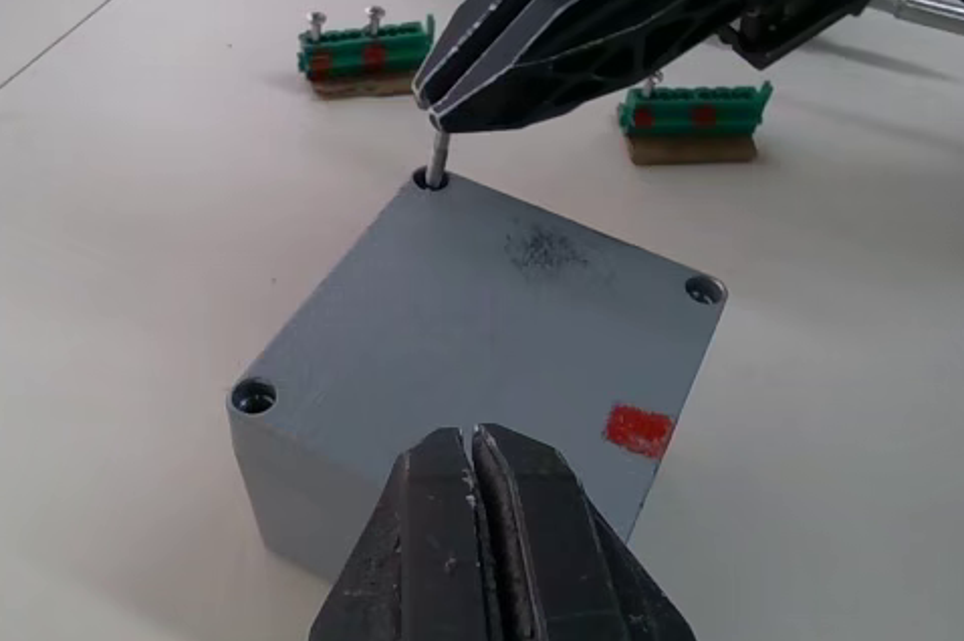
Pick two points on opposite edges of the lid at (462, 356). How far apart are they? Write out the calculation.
Real size ≈ 7.1 cm
Opposite edges: (310, 296), (668, 438)
Apparent size = √((668 - 310)² + (438 - 296)²) = 385 px
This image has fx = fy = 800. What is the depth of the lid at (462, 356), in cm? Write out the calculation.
Distance from the camera = focal length × real size / apparent size = 800 × 7.1 / 385 = 14.8 cm
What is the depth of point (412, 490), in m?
0.08
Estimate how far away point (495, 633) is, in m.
0.06
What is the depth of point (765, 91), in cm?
26.1
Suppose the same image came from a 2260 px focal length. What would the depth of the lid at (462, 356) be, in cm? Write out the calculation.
Distance from the camera = focal length × real size / apparent size = 2260 × 7.1 / 385 = 41.7 cm
